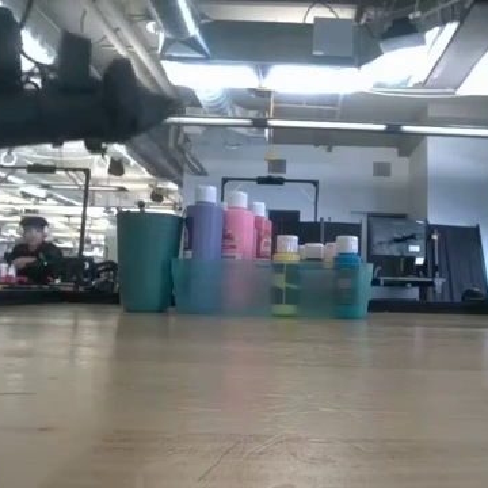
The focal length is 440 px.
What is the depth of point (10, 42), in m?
0.439
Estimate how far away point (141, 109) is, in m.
0.435
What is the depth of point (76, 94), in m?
0.463
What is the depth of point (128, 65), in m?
0.429
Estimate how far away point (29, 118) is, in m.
0.433
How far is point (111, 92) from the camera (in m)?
0.432
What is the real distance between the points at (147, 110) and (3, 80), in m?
0.146
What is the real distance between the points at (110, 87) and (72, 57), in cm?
7.5
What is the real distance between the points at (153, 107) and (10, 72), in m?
0.139
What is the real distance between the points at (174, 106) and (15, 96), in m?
0.162
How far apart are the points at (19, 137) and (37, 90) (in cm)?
5.3
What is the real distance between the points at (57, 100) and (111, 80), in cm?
7.2
